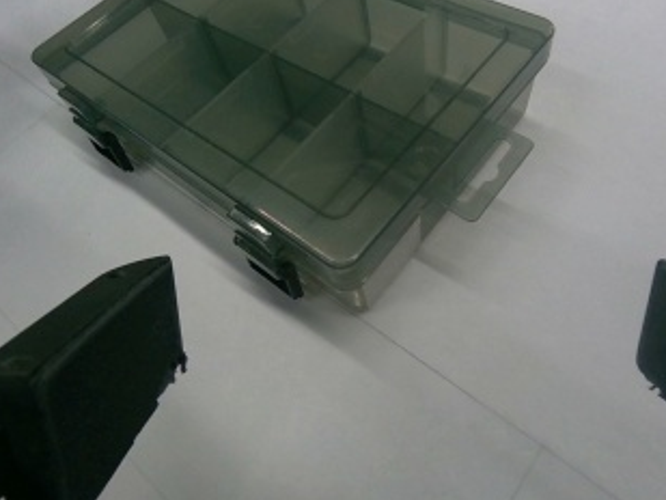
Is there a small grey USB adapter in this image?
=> no
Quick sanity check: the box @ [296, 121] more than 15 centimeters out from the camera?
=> yes
